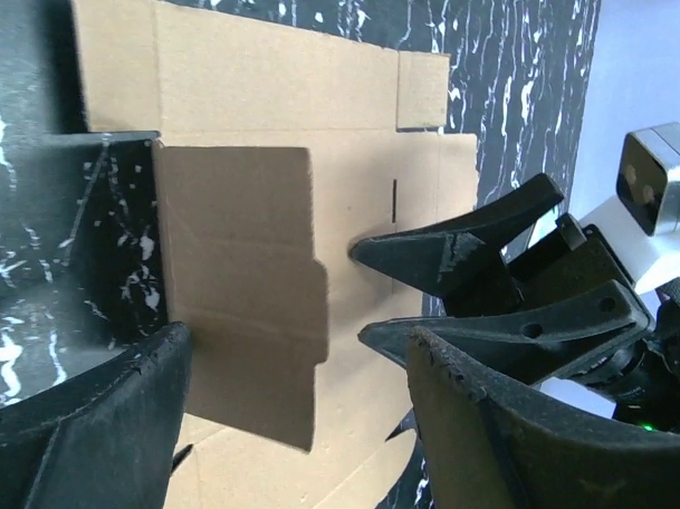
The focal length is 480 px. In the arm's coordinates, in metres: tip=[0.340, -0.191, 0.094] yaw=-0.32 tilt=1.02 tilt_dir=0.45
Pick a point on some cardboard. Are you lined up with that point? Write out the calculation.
Cardboard: pixel (290, 175)
Going straight down, the gripper lands at: (154, 286)
Error right in the picture ~ -0.009 m (as if seen from straight overhead; perspective puts the point's pixel right of the landing spot)
Error up in the picture ~ 0.047 m
Picture right, in the arm's axes = (cos(yaw), sin(yaw)) = (cos(-0.32), sin(-0.32)) = (0.949, -0.315)
Picture up, in the arm's axes = (-sin(yaw), cos(yaw)) = (0.315, 0.949)
Move = error right * picture right + error up * picture up = -0.009 * (0.949, -0.315) + 0.047 * (0.315, 0.949) = (0.006, 0.047) m
Goal = tip + move = (0.340, -0.191) + (0.006, 0.047) = (0.346, -0.144) m
Distance to move = sqrt(0.006**2 + 0.047**2) = 0.047 m
Lined up (within 0.02 m)? 0.047 >= 0.02, so no
